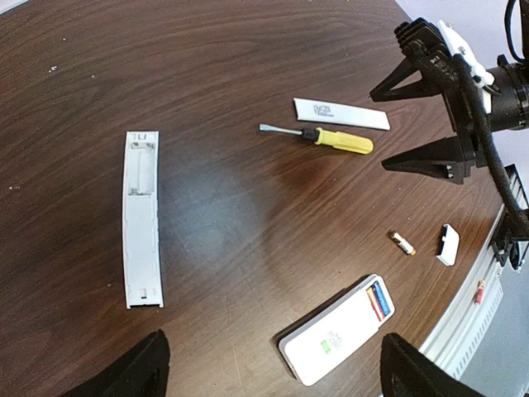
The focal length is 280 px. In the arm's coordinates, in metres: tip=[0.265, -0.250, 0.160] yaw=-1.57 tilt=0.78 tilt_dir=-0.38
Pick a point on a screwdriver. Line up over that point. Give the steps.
Screwdriver: pixel (342, 141)
Going straight down, the gripper lands at: (214, 311)
Error right in the image ≈ 0.132 m
Error up in the image ≈ 0.185 m
Image right, in the arm's axes = (cos(yaw), sin(yaw)) = (cos(-1.57), sin(-1.57)) = (0.001, -1.000)
Image up, in the arm's axes = (-sin(yaw), cos(yaw)) = (1.000, 0.001)
Move = error right · image right + error up · image up = 0.132 · (0.001, -1.000) + 0.185 · (1.000, 0.001) = (0.185, -0.132) m
New position = tip + move = (0.265, -0.250) + (0.185, -0.132) = (0.450, -0.382) m
Distance to move = √(0.185² + (-0.132)²) = 0.227 m
Already lined up (within 0.02 m)? 0.227 ≥ 0.02, so no
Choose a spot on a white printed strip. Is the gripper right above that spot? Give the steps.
White printed strip: pixel (311, 111)
Going straight down, the gripper lands at: (214, 311)
Error right in the image ≈ 0.098 m
Error up in the image ≈ 0.223 m
Image right, in the arm's axes = (cos(yaw), sin(yaw)) = (cos(-1.57), sin(-1.57)) = (0.001, -1.000)
Image up, in the arm's axes = (-sin(yaw), cos(yaw)) = (1.000, 0.001)
Move = error right · image right + error up · image up = 0.098 · (0.001, -1.000) + 0.223 · (1.000, 0.001) = (0.223, -0.098) m
New position = tip + move = (0.265, -0.250) + (0.223, -0.098) = (0.488, -0.348) m
Distance to move = √(0.223² + (-0.098)²) = 0.244 m
Lined up (within 0.02 m)? 0.244 ≥ 0.02, so no
